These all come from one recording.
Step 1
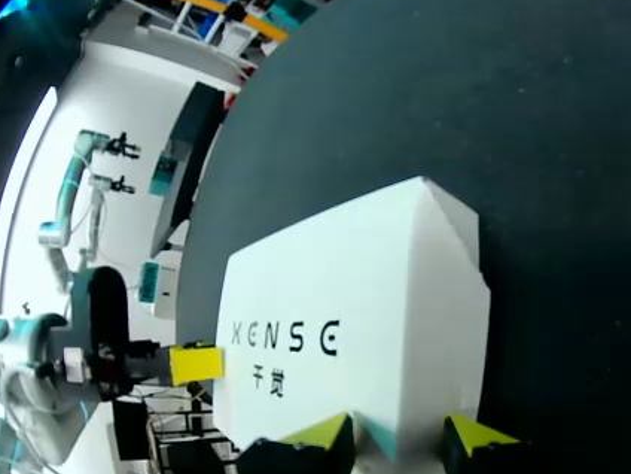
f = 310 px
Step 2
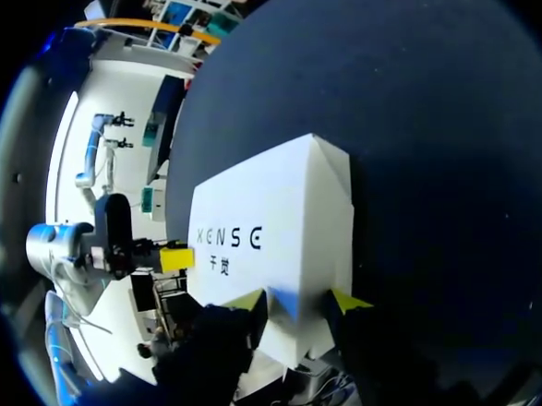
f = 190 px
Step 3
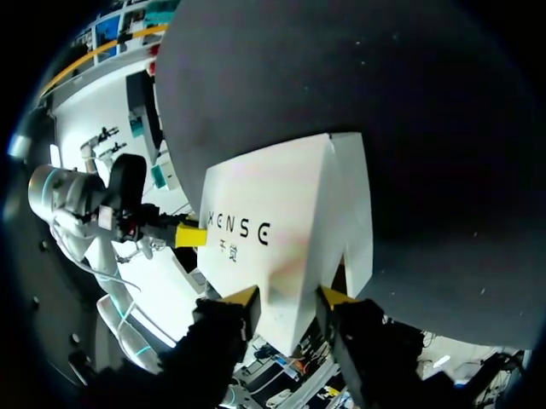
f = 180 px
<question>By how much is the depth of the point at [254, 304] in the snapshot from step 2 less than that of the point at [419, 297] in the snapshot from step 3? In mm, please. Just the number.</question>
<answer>44</answer>
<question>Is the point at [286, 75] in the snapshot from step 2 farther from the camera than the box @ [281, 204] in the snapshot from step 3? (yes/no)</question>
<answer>Yes.</answer>
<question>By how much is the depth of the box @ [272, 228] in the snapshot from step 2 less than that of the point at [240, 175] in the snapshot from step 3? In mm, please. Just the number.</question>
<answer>44</answer>
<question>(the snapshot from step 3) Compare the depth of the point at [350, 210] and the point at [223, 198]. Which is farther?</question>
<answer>point at [223, 198]</answer>
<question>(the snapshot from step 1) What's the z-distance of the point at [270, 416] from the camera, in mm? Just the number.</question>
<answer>146</answer>
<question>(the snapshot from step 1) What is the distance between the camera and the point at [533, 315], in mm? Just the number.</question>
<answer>97</answer>
